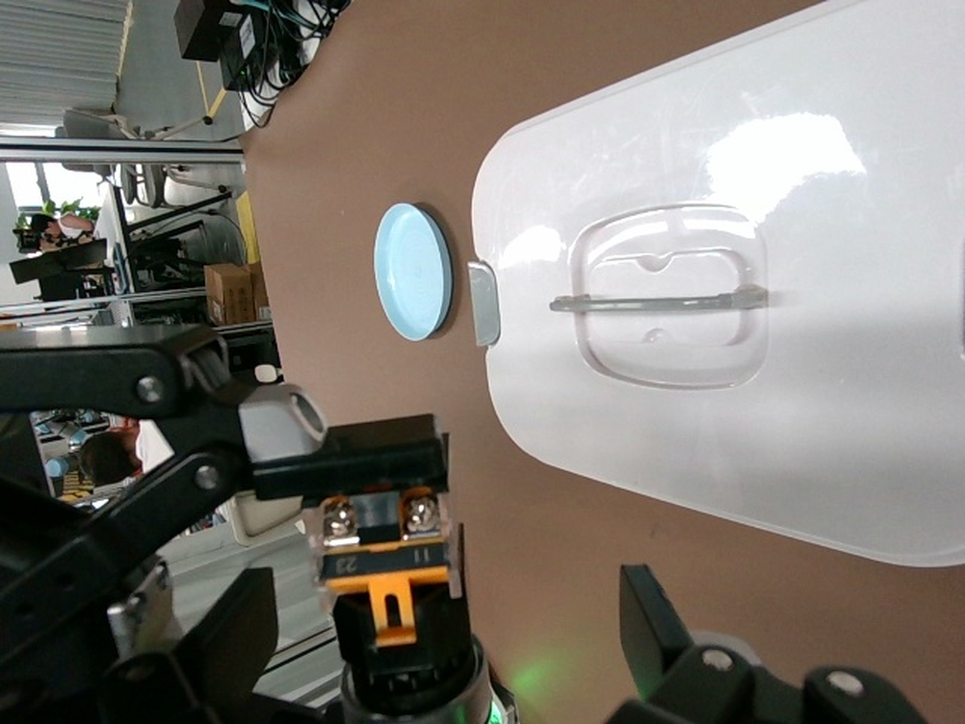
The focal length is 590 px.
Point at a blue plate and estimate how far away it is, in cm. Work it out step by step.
Location: (413, 264)
Opposite edges: (413, 207), (413, 340)
Size in pixels = 340 - 207 = 133 px
True size ≈ 18.4 cm
Distance = focal length · true size / size in pixels = 590 · 18.4 / 133 = 81.6 cm
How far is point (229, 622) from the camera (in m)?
0.124
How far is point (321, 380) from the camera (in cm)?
119.9
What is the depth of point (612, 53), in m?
0.498
